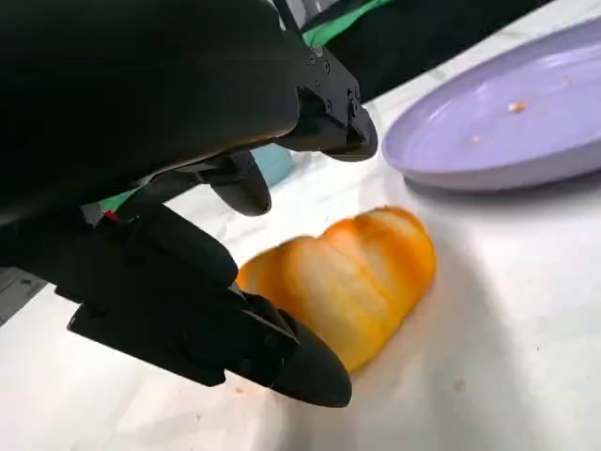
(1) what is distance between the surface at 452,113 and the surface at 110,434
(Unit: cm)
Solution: Approximately 31.8 cm
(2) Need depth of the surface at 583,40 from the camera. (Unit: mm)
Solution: Approximately 261 mm
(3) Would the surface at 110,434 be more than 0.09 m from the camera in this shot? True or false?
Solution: True
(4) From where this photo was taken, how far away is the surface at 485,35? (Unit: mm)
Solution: Approximately 717 mm
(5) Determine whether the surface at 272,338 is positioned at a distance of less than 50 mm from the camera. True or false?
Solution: False
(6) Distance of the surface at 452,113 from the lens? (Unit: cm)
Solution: Approximately 29.5 cm
